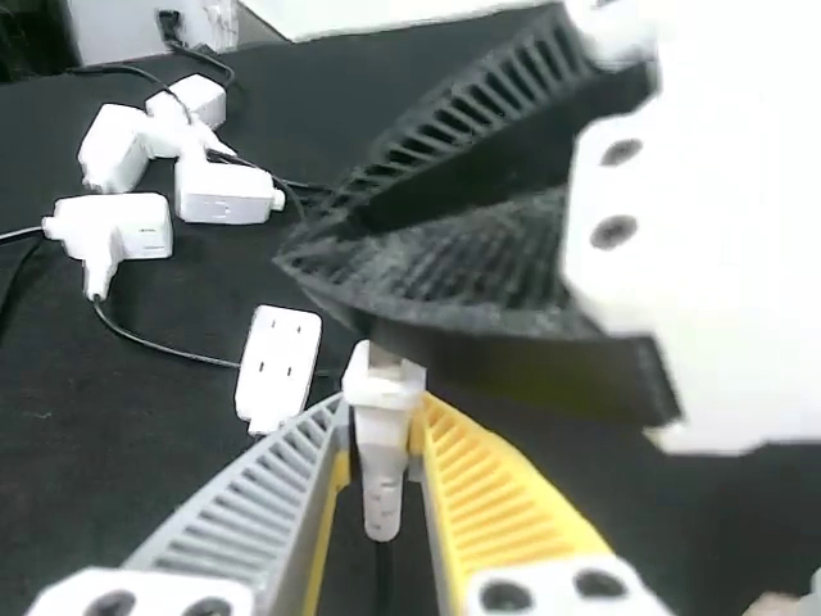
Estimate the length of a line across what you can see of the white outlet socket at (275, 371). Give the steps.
Physical span: about 3.3 cm
Opposite edges: (241, 364), (311, 379)
Span in the image = sqrt((311 - 241)^2 + (379 - 364)^2) = 72 px
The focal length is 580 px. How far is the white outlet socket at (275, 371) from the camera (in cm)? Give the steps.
Distance = focal length * physical span / span in the image = 580 * 3.3 / 72 = 26.6 cm
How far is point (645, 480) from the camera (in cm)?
28.8
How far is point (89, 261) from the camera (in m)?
0.301
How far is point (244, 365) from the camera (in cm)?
27.1
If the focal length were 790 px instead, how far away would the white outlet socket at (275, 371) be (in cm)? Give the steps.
Distance = focal length * physical span / span in the image = 790 * 3.3 / 72 = 36.2 cm
